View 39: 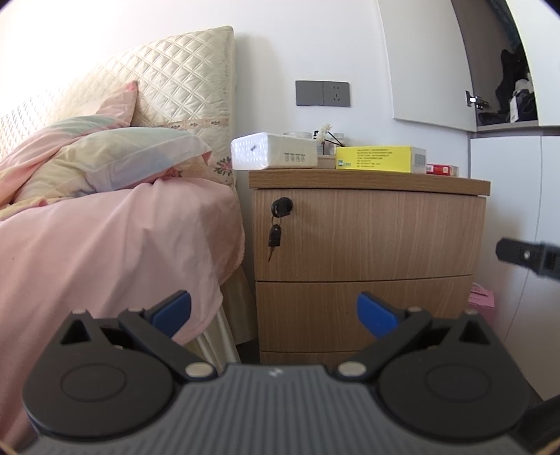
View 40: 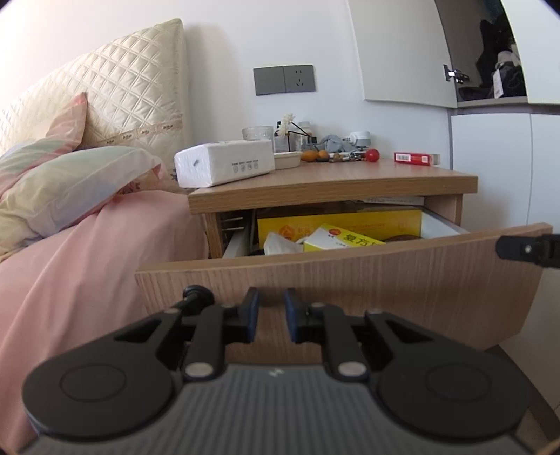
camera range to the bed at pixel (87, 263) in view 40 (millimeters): 232
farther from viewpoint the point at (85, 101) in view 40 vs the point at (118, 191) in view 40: point at (85, 101) in view 40
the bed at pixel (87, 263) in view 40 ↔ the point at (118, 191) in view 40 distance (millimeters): 221
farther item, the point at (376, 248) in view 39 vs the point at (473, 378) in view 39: point at (376, 248) in view 39
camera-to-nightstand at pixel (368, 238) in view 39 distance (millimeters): 375
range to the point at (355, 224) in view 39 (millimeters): 373
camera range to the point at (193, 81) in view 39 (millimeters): 653
